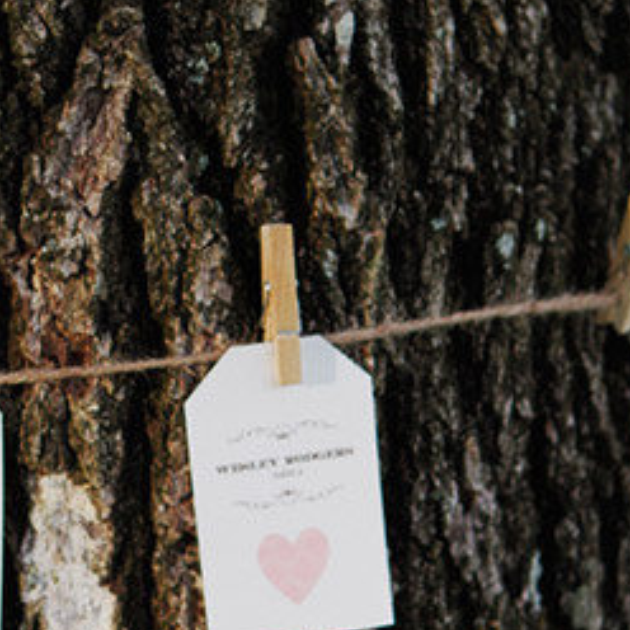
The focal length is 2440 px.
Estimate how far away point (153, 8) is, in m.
0.687
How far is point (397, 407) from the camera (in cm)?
72.0
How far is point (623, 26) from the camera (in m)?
0.759
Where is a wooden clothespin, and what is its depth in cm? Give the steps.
Pixel: (280, 301)
Endpoints: (275, 224), (288, 384)
Size in pixels = sqrt((288 - 275)^2 + (384 - 224)^2) = 161 px
True size: about 4.5 cm
Depth = focal length * true size / size in pixels = 2440 * 4.5 / 161 = 68.2 cm
